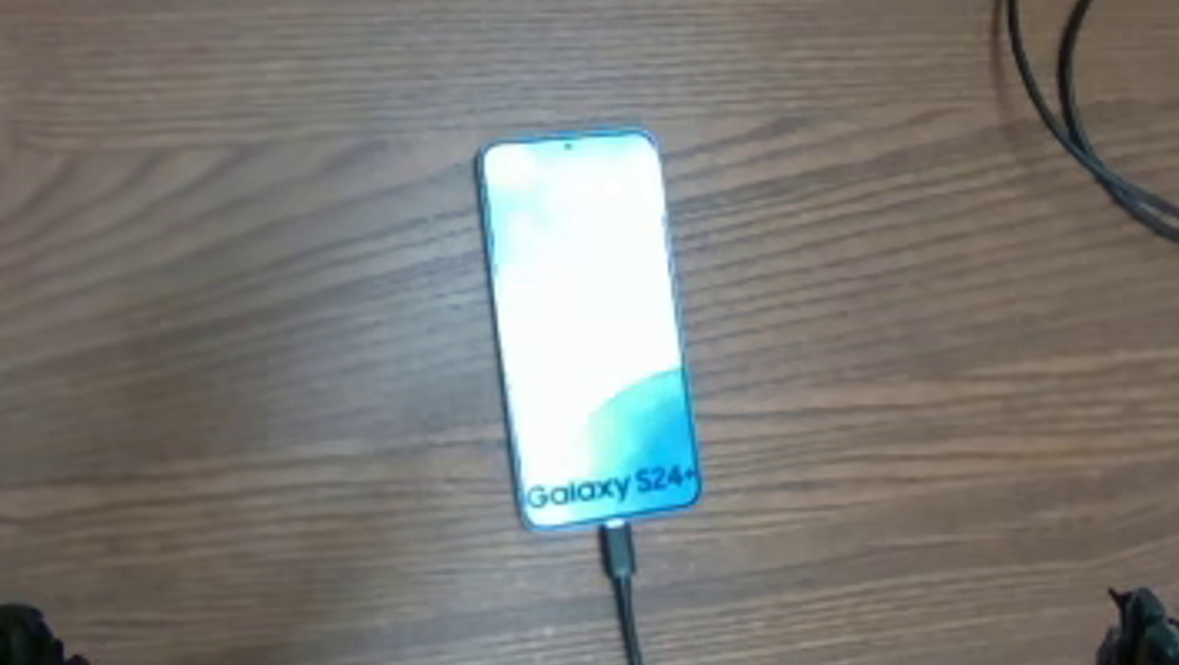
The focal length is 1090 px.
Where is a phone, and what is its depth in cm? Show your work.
Pixel: (576, 208)
Edges: (564, 134), (613, 518)
Apparent size = √((613 - 564)² + (518 - 134)²) = 387 px
True size ≈ 15.7 cm
Distance = focal length × true size / apparent size = 1090 × 15.7 / 387 = 44.2 cm
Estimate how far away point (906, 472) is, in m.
0.476
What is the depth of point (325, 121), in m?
0.436
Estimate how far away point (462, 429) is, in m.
0.435
